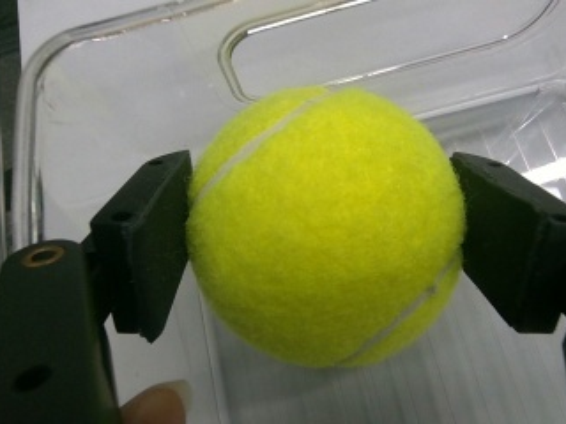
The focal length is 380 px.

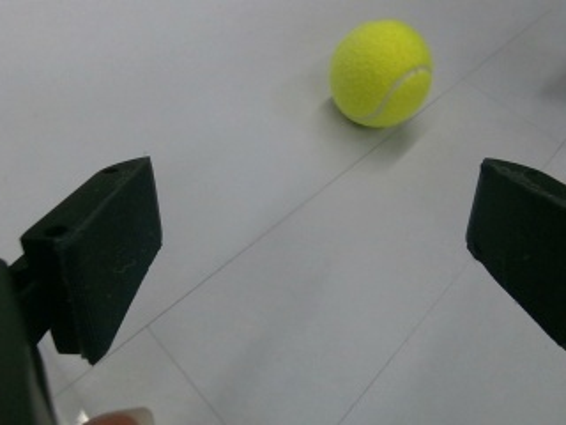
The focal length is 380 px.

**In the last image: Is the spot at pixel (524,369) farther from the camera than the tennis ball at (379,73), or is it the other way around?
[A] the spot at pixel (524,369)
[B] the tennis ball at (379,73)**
B

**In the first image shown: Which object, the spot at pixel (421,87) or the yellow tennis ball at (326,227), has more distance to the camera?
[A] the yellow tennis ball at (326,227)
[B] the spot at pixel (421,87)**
B

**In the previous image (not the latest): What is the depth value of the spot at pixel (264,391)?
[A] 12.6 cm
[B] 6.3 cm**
A

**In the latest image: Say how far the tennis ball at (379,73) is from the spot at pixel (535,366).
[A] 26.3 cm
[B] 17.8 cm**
B

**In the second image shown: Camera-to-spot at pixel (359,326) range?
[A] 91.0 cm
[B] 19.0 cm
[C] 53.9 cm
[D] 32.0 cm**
B

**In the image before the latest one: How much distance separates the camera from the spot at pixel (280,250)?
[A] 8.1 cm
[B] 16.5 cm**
A

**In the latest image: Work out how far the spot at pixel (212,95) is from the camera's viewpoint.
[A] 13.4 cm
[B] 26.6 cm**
B

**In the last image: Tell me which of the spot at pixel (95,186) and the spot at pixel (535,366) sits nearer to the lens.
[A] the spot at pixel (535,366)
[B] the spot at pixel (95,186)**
B

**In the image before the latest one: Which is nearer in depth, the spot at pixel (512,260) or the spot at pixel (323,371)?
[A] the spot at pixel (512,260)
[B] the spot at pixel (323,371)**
A

